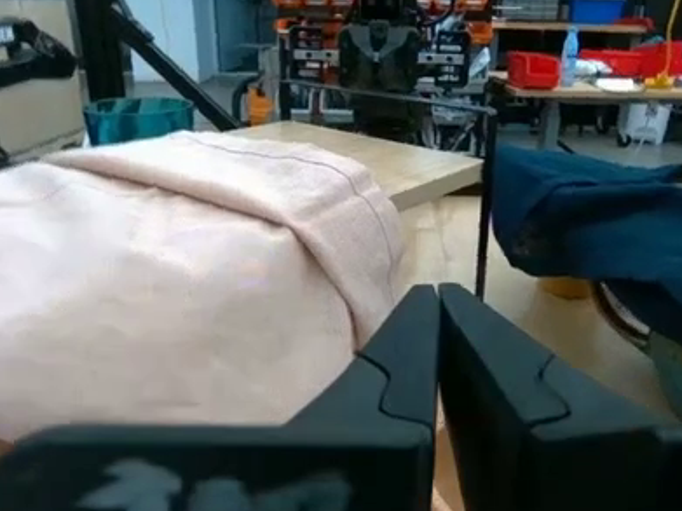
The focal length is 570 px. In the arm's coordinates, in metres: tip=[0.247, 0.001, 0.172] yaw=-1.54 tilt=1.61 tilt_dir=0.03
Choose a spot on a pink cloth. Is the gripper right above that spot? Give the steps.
Pink cloth: pixel (98, 278)
Spot straight below the gripper: (429, 447)
Gap right in the image ≈ -0.107 m
Gap up in the image ≈ 0.078 m
Image right, in the arm's axes = (cos(yaw), sin(yaw)) = (cos(-1.54), sin(-1.54)) = (0.031, -1.000)
Image up, in the arm's axes = (-sin(yaw), cos(yaw)) = (1.000, 0.031)
Move = gap right × image right + gap up × image up = -0.107 × (0.031, -1.000) + 0.078 × (1.000, 0.031) = (0.075, 0.109) m
New position = tip + move = (0.247, 0.001) + (0.075, 0.109) = (0.322, 0.110) m
Length of the move = √(0.075² + 0.109²) = 0.132 m
Lined up (within 0.02 m)? 0.132 ≥ 0.02, so no
